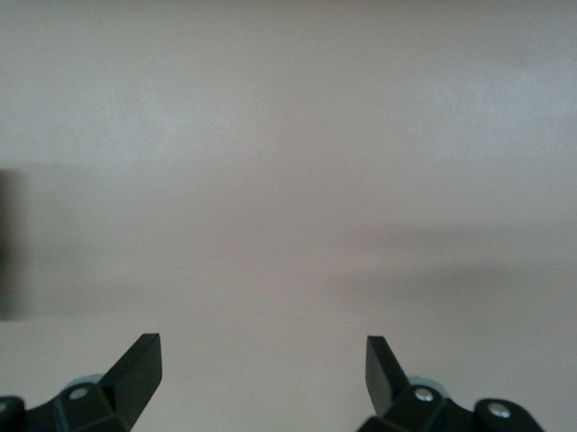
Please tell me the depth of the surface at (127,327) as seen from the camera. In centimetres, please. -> 57.7 centimetres
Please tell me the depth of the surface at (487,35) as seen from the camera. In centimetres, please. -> 50.3 centimetres
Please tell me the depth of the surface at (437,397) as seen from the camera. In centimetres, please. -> 10.3 centimetres
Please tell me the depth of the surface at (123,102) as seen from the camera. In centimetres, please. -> 52.4 centimetres
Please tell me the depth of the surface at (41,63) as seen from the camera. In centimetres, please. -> 51.8 centimetres
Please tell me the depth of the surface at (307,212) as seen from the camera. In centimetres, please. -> 54.5 centimetres
